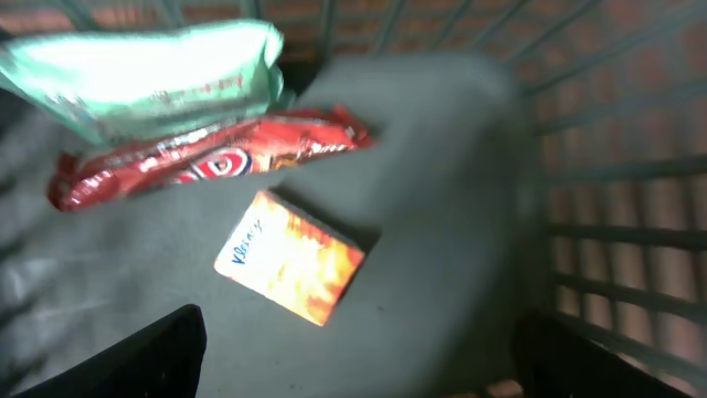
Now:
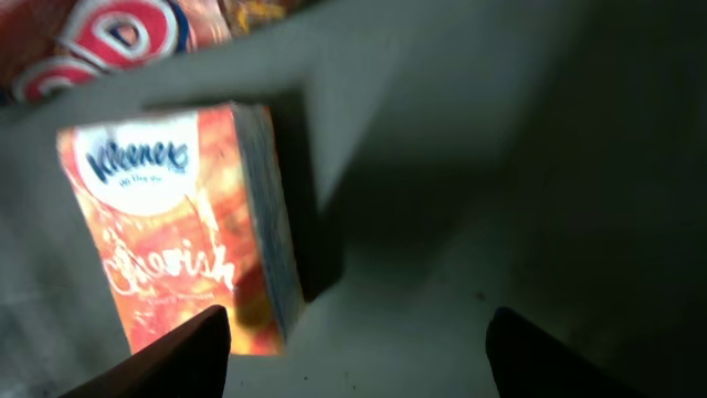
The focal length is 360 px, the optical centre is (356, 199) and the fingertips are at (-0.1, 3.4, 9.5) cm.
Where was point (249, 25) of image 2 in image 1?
[279, 168]
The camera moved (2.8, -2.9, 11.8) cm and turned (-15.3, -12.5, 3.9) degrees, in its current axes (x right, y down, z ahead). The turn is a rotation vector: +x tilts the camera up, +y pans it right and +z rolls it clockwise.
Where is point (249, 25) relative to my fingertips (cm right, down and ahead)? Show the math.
Same point in image 1: (279, 168)
Lens distortion: small
With the camera's turn undone = (279, 168) rotated by (15.3, 12.5, -3.9) degrees = (352, 71)
Shift in x = 352 − 249 = 103 px
Pixels from centre = 352 − 356 = -4 px
Depth = (focal length × move right − pixels from centre × move ahead) ÷ shift = (360 × 2.8 − (-4) × 11.8) ÷ 103 = (1008 − (-47.2)) ÷ 103 = 1055.2 ÷ 103 = 10.2 cm
Right of the camera = (x − centre x) × depth ÷ focal length = (249 − 356) × 10.2 ÷ 360 = -3.0 cm
Down from the camera = (y − centre y) × depth ÷ focal length = (25 − 199) × 10.2 ÷ 360 = -4.9 cm
From the fingertips = (right, down, depth) − fingertips = (-3.0, -4.9, 10.2) − (-0.1, 3.4, 9.5) = (-2.9, -8.3, 0.7) cm
Between the fingers? no
